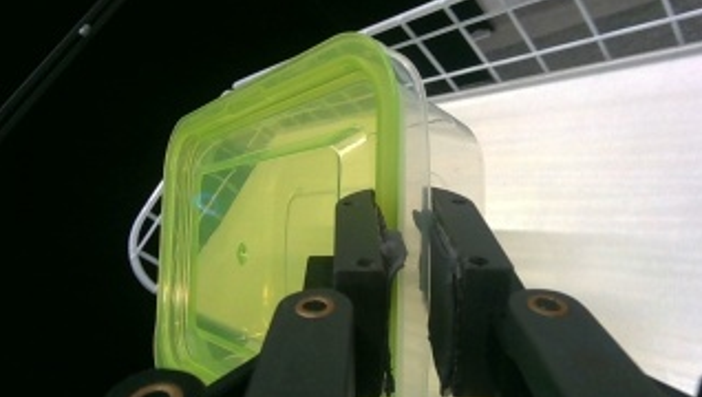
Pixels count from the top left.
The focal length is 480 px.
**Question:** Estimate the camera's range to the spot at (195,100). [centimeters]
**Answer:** The spot at (195,100) sits about 118.7 centimeters away.

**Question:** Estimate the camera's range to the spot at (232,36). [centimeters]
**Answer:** The spot at (232,36) sits about 123.5 centimeters away.

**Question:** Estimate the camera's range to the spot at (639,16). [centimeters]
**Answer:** The spot at (639,16) sits about 135.1 centimeters away.

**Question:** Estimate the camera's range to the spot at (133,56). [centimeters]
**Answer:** The spot at (133,56) sits about 109.8 centimeters away.

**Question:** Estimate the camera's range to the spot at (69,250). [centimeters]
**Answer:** The spot at (69,250) sits about 102.8 centimeters away.

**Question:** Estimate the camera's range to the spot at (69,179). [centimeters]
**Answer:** The spot at (69,179) sits about 102.6 centimeters away.

